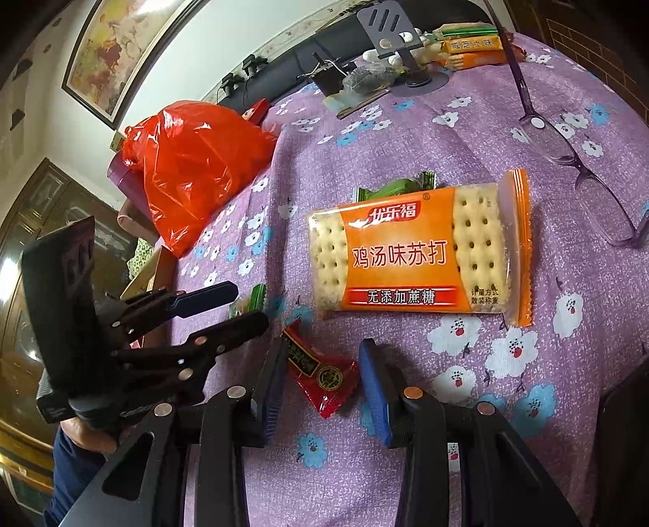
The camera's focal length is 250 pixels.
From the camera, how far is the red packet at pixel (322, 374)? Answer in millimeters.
115 millimeters
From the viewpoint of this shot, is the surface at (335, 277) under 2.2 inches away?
No
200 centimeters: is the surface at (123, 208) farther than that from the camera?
No
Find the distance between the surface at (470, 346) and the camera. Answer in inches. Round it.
4 inches
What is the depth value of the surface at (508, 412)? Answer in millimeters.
74 millimeters
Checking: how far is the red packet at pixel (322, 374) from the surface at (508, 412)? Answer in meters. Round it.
0.09 meters
